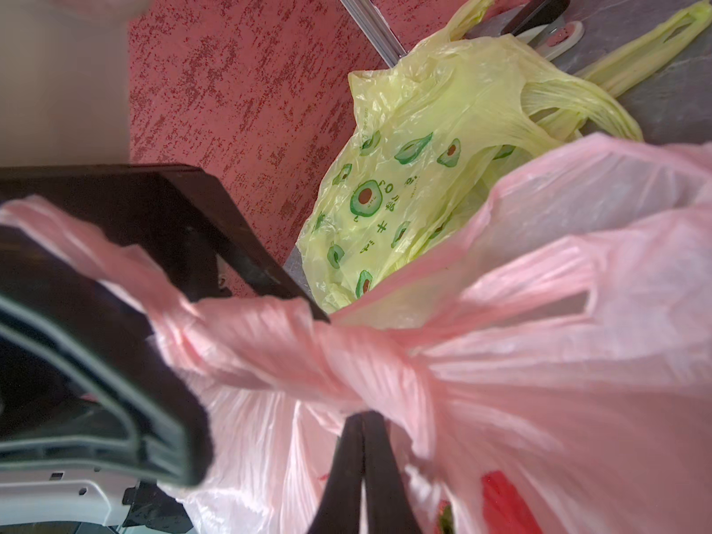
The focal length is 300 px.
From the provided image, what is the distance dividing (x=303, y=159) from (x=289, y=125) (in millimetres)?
70

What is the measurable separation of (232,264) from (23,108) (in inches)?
2.66

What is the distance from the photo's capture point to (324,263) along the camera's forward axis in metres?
0.48

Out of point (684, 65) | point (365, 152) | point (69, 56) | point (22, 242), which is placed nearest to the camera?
point (22, 242)

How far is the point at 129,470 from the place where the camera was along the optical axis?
0.207ft

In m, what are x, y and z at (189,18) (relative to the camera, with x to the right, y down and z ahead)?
(-0.279, -0.387, 0.494)

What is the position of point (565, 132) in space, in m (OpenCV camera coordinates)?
(0.189, -0.113, 0.267)

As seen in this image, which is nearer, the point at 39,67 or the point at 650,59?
the point at 39,67

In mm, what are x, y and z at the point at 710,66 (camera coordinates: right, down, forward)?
(287, -151, 238)

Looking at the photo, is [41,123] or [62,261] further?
[41,123]

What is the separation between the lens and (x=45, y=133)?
0.09 meters

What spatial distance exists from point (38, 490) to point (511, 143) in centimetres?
52.9

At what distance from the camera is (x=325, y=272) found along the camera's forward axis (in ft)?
1.56

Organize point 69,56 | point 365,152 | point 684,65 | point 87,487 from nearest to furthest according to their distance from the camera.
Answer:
point 69,56, point 684,65, point 87,487, point 365,152

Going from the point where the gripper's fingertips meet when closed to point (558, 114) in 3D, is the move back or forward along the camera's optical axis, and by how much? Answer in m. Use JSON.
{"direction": "forward", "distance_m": 0.182}

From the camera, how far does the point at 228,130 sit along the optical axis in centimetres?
56.7

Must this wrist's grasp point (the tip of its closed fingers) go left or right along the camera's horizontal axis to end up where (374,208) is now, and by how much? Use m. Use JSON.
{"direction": "right", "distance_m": 0.027}

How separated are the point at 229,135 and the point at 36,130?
1.778 ft

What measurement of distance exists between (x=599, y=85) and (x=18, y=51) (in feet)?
1.26

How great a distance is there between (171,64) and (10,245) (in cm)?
58.8

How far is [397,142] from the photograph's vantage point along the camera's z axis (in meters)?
0.45

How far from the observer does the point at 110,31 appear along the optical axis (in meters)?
0.09

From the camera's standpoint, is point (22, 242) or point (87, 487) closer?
point (22, 242)

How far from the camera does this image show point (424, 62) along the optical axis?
398 mm

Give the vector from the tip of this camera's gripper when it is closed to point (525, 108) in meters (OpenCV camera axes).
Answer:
(0.163, -0.191, 0.189)

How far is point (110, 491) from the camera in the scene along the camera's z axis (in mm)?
296

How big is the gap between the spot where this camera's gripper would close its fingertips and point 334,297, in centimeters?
34.0
